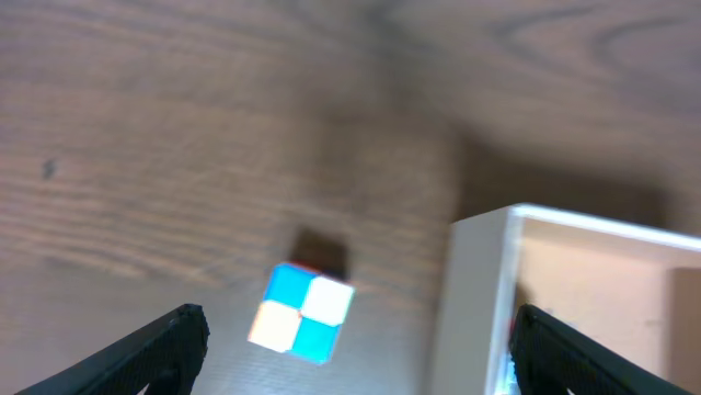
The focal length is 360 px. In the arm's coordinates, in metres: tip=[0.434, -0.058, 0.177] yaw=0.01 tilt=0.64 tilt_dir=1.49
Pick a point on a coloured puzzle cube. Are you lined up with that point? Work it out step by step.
Coloured puzzle cube: at (300, 317)
Spot straight below the gripper: (337, 290)
Error right in the picture ≈ -0.023 m
Error up in the picture ≈ -0.017 m
Picture right, in the arm's axes = (cos(yaw), sin(yaw)) = (cos(0.01), sin(0.01)) = (1.000, 0.010)
Picture up, in the arm's axes = (-sin(yaw), cos(yaw)) = (-0.010, 1.000)
Move = error right × picture right + error up × picture up = -0.023 × (1.000, 0.010) + (-0.017) × (-0.010, 1.000) = (-0.023, -0.017) m
Goal = tip + move = (0.434, -0.058) + (-0.023, -0.017) = (0.411, -0.075) m
Distance to move = √((-0.023)² + (-0.017)²) = 0.029 m
Lined up (within 0.02 m)? 0.029 ≥ 0.02, so no
